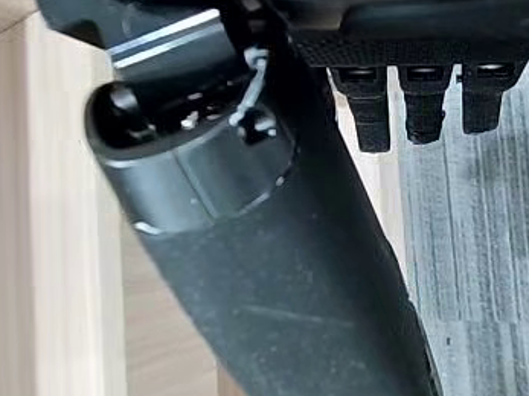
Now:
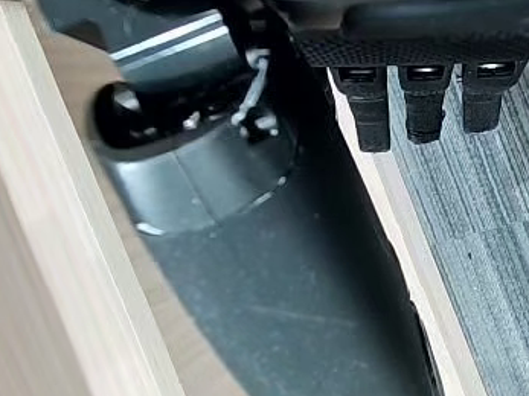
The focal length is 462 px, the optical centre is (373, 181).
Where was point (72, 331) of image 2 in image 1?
[40, 311]
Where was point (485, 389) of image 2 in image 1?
out of view
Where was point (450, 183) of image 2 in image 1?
[449, 263]
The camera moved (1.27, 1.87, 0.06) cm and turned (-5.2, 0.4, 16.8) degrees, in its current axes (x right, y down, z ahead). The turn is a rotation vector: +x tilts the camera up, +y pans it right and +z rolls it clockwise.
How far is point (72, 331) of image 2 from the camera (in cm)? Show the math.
Match in image 1: (40, 311)
Lens distortion: small
Without the rotation = (40, 311) rotated by (5.2, -0.4, -16.8) degrees = (90, 356)
Parallax in y = 356 - 331 = 25 px
Pixels from centre = 356 - 181 = 175 px
Depth = (focal length * move down - pixels from centre * move ahead) / parallax = (462 * 1.87 - 175 * 0.06) / 25 = (863.94 - 10.5) / 25 = 853.44 / 25 = 34.1 cm
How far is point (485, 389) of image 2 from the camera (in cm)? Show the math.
Match in image 1: out of view, so can't triangulate
Estimated depth ~ 72.0 cm
